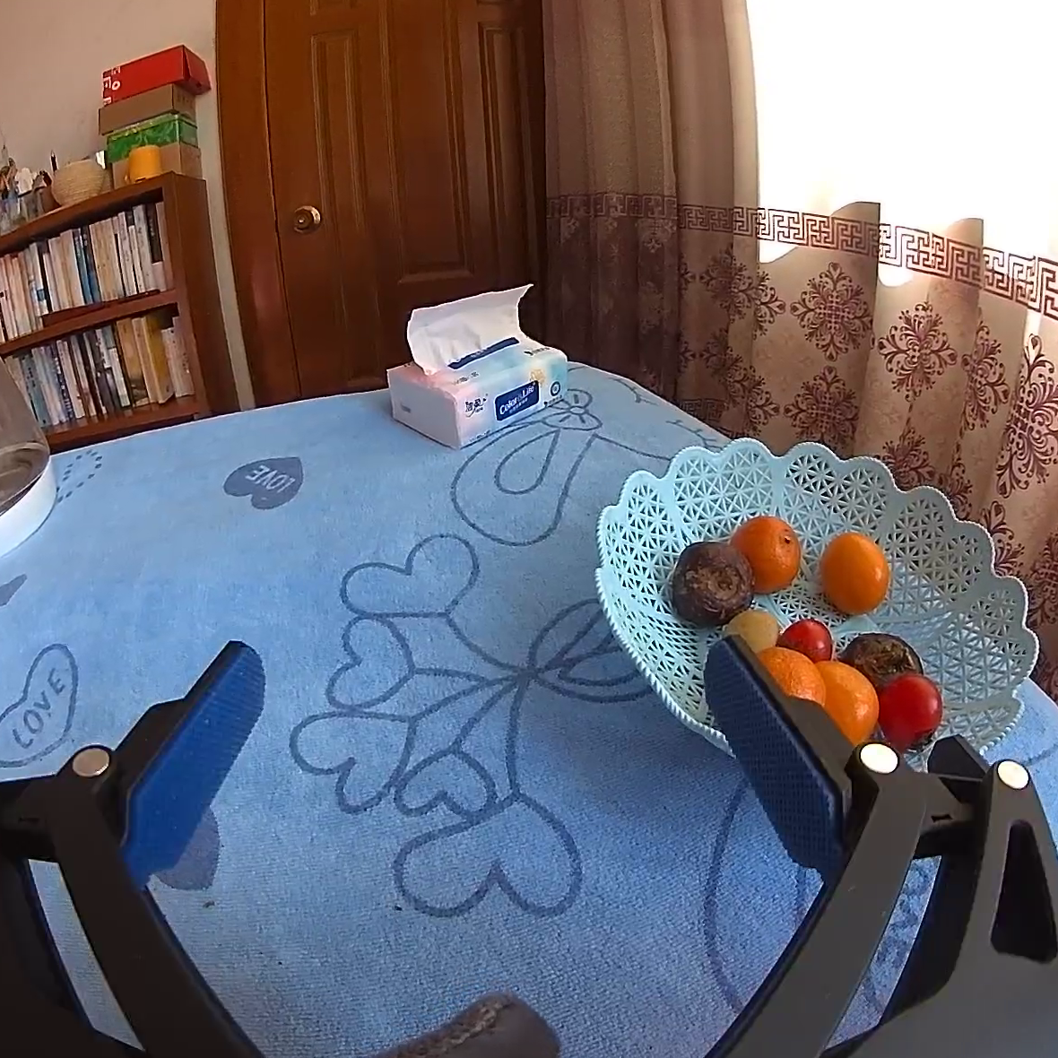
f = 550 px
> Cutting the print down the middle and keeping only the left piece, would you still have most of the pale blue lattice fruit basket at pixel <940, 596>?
no
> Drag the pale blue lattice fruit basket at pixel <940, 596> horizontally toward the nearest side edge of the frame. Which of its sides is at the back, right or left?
left
